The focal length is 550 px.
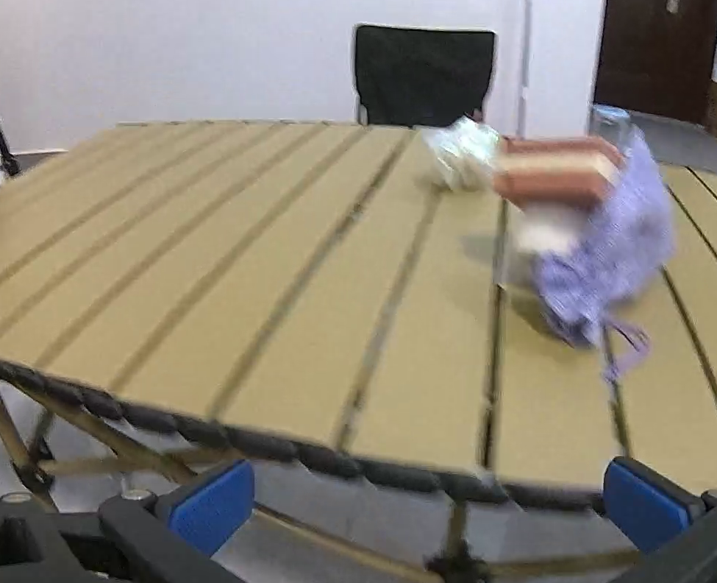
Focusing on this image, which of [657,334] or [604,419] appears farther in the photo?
[657,334]

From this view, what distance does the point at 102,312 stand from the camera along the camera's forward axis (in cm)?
31.3

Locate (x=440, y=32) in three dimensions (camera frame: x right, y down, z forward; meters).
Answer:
(0.186, -0.642, 1.242)

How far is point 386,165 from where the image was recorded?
0.541 m

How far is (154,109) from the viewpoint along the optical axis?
207.9 cm

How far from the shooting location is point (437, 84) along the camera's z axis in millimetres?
1296

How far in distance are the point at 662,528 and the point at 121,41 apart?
2.414 meters

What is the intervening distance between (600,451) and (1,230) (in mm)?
517

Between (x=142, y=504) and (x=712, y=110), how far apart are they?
13.905 ft

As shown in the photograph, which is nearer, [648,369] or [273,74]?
[648,369]

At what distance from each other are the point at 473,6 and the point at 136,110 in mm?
1408

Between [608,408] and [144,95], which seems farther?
[144,95]

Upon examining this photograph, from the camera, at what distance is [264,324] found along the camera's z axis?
0.296 metres

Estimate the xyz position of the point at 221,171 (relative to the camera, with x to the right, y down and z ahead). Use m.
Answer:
(-0.141, -0.123, 0.542)

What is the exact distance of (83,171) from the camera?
0.581 meters

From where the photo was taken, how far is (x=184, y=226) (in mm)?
419

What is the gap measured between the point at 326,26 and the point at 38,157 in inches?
63.56

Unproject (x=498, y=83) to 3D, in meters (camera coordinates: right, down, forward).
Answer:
(0.449, -0.699, 1.696)

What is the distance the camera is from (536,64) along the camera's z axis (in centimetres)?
162.7

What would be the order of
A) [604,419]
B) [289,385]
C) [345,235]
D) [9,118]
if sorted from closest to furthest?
[604,419]
[289,385]
[345,235]
[9,118]

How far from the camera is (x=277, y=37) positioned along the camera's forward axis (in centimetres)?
181.5

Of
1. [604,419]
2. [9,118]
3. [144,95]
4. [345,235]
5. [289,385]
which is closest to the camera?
[604,419]

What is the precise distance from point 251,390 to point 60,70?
8.255 feet
